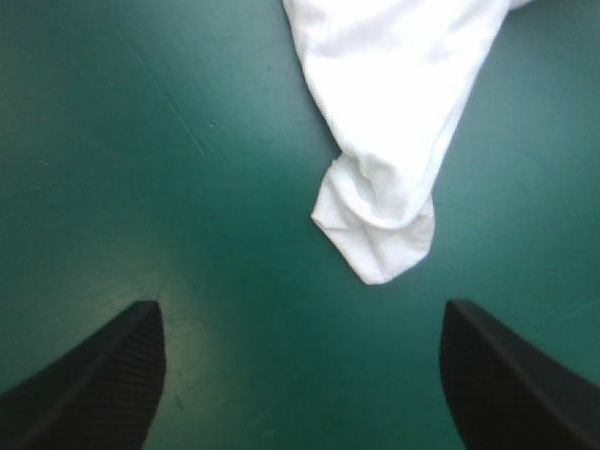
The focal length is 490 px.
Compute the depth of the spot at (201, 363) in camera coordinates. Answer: Maybe 0.265 meters.
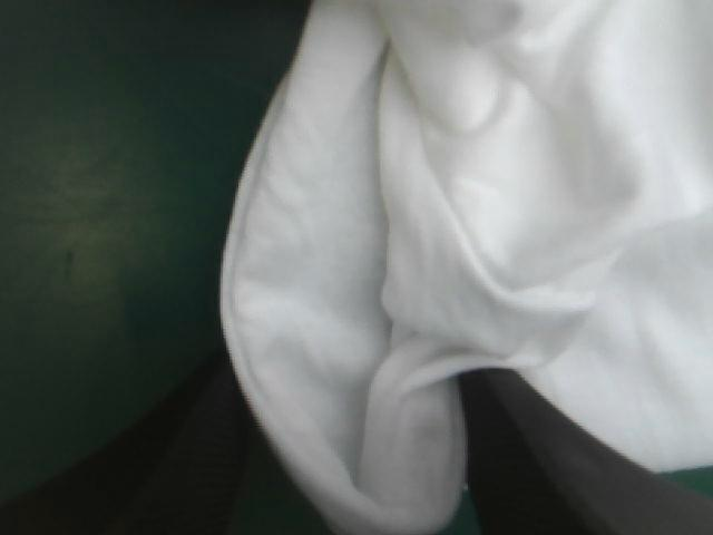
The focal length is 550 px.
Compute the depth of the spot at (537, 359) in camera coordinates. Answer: Maybe 0.109 meters.
